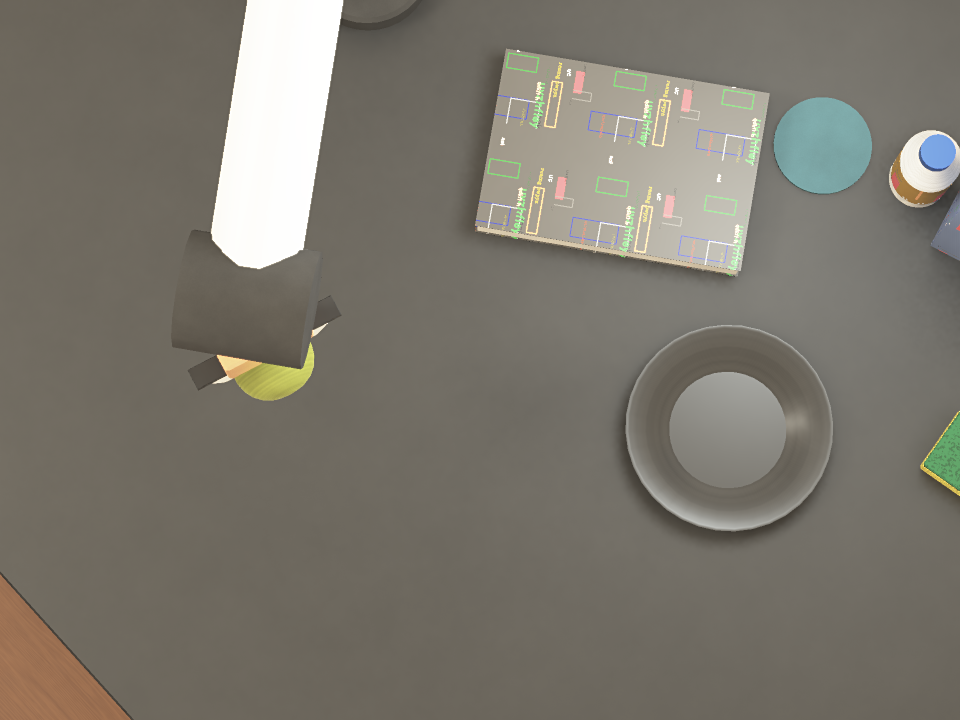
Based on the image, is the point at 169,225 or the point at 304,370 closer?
the point at 304,370

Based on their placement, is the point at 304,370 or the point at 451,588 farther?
the point at 451,588

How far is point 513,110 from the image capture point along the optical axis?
2.747 m

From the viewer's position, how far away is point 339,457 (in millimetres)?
2738

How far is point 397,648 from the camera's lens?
271.5 cm

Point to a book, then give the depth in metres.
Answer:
(622, 162), 2.741 metres

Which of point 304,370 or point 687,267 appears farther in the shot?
point 687,267

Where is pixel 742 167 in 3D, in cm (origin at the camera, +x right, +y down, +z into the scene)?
(23.1, -16.9, 274.1)

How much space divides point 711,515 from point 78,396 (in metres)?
0.565

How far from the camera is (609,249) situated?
108.01 inches

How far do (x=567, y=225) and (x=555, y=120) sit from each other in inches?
3.72

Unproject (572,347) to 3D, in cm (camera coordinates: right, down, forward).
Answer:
(8.2, -1.1, 275.1)

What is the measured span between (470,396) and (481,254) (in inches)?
5.00

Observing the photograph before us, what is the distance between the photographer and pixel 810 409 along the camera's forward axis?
107.47 inches

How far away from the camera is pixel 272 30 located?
2.165 metres

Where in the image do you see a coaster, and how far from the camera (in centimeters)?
(822,145), 277.2 centimeters

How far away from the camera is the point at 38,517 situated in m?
2.730

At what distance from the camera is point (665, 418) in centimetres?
273.7

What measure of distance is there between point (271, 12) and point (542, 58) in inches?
24.52
